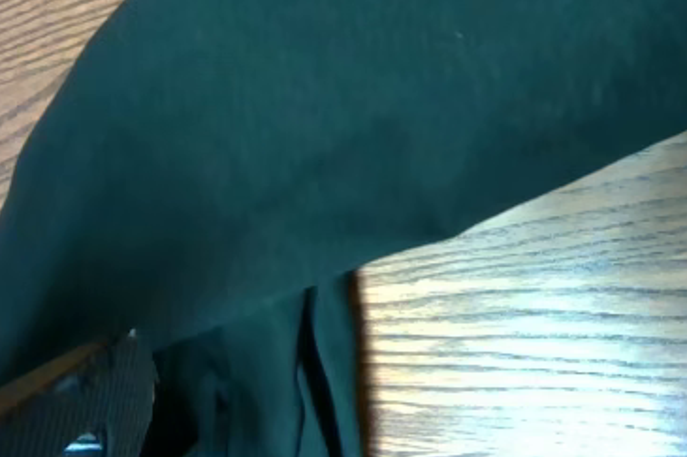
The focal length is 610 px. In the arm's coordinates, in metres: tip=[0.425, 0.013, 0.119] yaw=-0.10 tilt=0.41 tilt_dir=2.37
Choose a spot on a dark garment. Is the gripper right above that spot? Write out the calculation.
Dark garment: pixel (435, 14)
Spot straight below the gripper: (552, 181)
Gap right in the image ≈ -0.043 m
Gap up in the image ≈ 0.057 m
Image right, in the arm's axes = (cos(yaw), sin(yaw)) = (cos(-0.10), sin(-0.10)) = (0.995, -0.100)
Image up, in the arm's axes = (-sin(yaw), cos(yaw)) = (0.100, 0.995)
Move = gap right · image right + gap up · image up = -0.043 · (0.995, -0.100) + 0.057 · (0.100, 0.995) = (-0.037, 0.061) m
Goal = tip + move = (0.425, 0.013) + (-0.037, 0.061) = (0.388, 0.074) m
Length of the move = √((-0.037)² + 0.061²) = 0.071 m
Lined up (within 0.02 m)? 0.071 ≥ 0.02, so no
